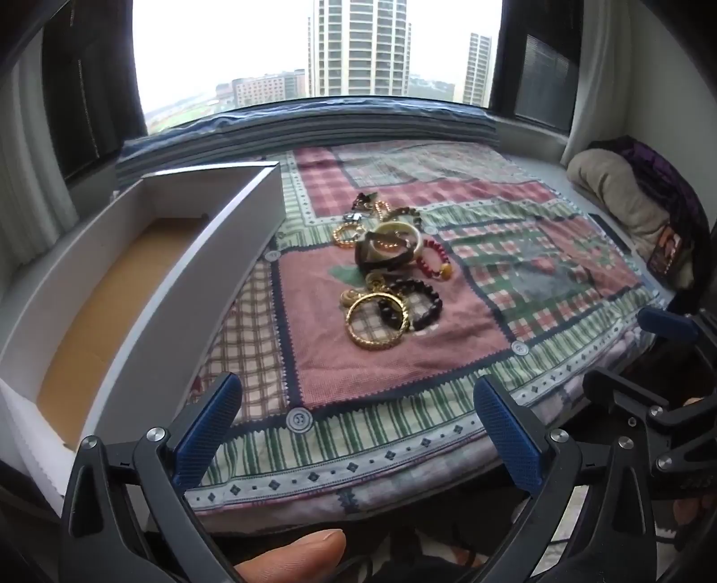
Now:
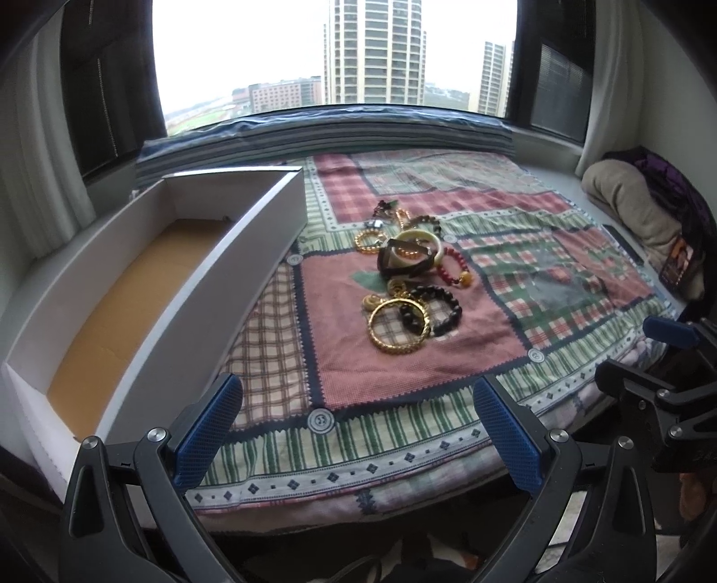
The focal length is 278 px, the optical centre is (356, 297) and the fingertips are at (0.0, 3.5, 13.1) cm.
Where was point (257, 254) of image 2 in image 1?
[235, 251]
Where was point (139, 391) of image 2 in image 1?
[120, 393]
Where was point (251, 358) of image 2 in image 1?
[230, 357]
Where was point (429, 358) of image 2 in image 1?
[409, 353]
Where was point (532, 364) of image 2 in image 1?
[516, 357]
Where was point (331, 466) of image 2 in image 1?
[311, 465]
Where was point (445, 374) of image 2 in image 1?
[425, 369]
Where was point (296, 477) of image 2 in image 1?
[277, 478]
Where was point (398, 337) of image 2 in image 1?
[376, 332]
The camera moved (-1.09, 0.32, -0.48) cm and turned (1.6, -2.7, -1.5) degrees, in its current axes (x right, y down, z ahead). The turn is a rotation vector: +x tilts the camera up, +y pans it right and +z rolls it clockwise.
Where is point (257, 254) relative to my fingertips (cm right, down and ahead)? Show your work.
Same point in image 1: (235, 251)
Lens distortion: small
Without the rotation = (235, 251) rotated by (-1.6, 2.7, 1.5) degrees = (252, 257)
Disparity in x = 252 - 257 = -5 px, too small to triangulate
Depth by eye ≈ 31.4 cm
Right of the camera ≈ -11.7 cm
Down from the camera ≈ -5.2 cm
From the fingertips = (right, down, depth) - fingertips = (-11.7, -5.2, 31.4) - (0.0, 3.5, 13.1) = (-11.7, -8.7, 18.3) cm
Is that point where the fingertips would close? no
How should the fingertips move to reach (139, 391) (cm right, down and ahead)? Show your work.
Same point in image 1: (120, 393)
Lens distortion: too large to triangulate
Depth by eye ≈ 14.9 cm
Right of the camera ≈ -16.0 cm
Down from the camera ≈ 6.9 cm
From the fingertips = (right, down, depth) - fingertips = (-16.0, 6.9, 14.9) - (0.0, 3.5, 13.1) = (-16.0, 3.4, 1.8) cm
Is that point where the fingertips would close? no
